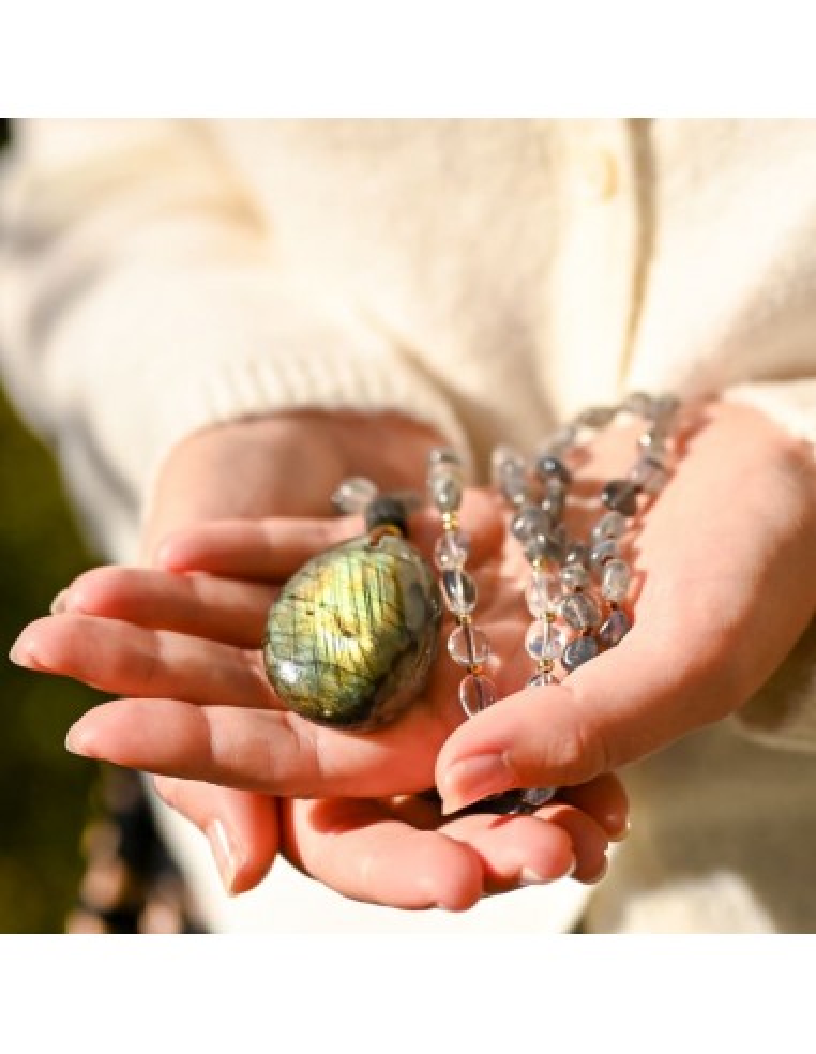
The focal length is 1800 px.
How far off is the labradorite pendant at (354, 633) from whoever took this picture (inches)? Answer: 16.3 in
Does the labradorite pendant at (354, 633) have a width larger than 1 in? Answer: yes
